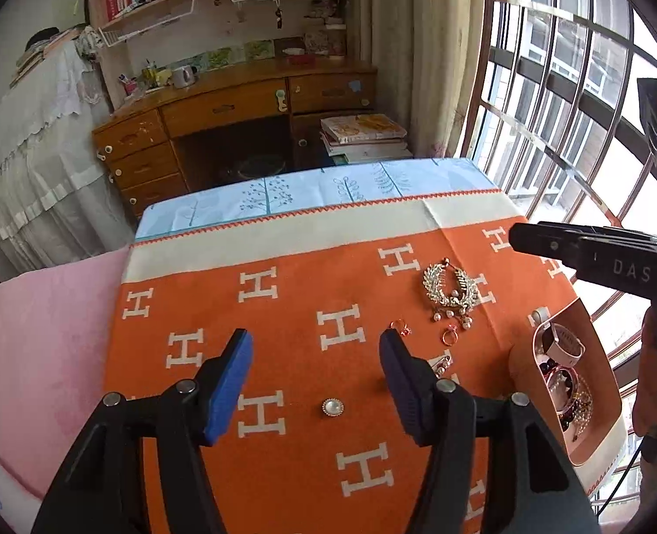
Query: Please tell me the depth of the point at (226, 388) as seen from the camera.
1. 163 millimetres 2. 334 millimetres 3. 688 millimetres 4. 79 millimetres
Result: 4. 79 millimetres
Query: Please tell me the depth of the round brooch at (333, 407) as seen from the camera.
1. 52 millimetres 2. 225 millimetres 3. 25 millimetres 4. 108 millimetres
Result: 2. 225 millimetres
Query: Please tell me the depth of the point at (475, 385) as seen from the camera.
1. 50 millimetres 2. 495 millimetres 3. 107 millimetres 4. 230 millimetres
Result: 4. 230 millimetres
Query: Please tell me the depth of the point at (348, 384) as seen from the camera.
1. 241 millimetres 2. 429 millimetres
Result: 1. 241 millimetres
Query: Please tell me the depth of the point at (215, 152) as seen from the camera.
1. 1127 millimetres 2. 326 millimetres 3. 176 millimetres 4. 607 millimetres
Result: 1. 1127 millimetres
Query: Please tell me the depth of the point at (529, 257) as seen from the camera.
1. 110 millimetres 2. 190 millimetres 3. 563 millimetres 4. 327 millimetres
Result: 4. 327 millimetres
